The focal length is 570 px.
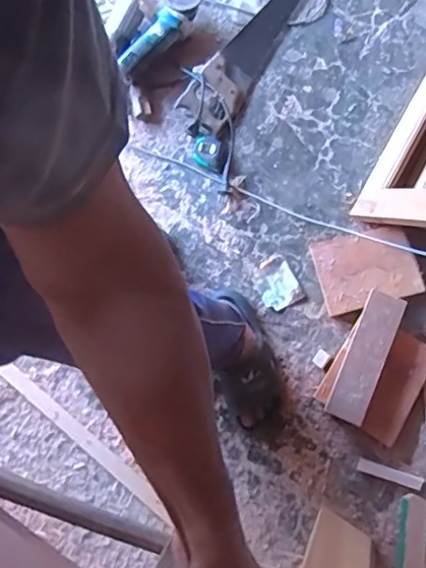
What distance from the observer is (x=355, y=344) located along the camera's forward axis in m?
1.112

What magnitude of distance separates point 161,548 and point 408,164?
836 mm

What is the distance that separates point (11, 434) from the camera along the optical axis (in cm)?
124.7

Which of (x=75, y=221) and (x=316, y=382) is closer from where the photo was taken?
(x=75, y=221)

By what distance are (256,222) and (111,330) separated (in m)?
0.902

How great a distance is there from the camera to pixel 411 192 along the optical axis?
104.8 cm

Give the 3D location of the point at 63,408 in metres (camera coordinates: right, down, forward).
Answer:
(-0.290, 0.239, 1.231)

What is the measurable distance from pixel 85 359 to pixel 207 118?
976 millimetres

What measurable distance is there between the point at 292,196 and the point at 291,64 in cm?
32.3

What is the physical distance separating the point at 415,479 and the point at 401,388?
0.539 ft

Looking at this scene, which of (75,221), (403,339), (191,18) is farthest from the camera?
(191,18)

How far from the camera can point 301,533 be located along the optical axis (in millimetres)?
1142

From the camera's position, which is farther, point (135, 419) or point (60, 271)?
point (135, 419)

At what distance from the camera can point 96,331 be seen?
36.6 cm

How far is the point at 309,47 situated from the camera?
4.187ft

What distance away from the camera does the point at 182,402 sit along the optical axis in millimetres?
382

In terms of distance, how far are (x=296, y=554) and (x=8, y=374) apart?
2.166ft

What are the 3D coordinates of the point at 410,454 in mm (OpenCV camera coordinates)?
(383, 323, 1116)

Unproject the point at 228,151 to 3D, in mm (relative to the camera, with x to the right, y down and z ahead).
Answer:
(36, -300, 1260)

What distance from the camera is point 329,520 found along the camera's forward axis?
3.638 ft

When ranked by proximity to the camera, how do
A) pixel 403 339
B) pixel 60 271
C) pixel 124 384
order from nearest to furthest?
1. pixel 60 271
2. pixel 124 384
3. pixel 403 339

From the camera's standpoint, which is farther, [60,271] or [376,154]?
[376,154]

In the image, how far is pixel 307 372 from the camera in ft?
3.851
